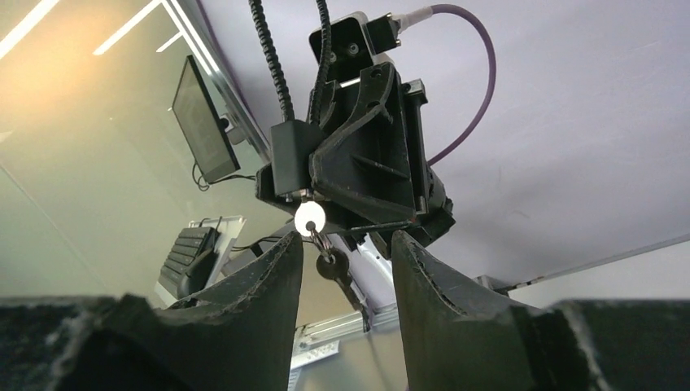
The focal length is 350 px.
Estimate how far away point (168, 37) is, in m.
0.759
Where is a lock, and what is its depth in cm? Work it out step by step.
Location: (294, 159)
Edge pixels: (296, 119), (299, 189)
Size in pixels = sqrt((299 - 296)**2 + (189 - 119)**2) = 70 px
Actual size ~ 3.0 cm
Depth = focal length * actual size / size in pixels = 350 * 3.0 / 70 = 15.0 cm
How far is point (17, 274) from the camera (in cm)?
127.2
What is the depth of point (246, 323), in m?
0.070
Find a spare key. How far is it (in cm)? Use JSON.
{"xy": [334, 267], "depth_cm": 15.0}
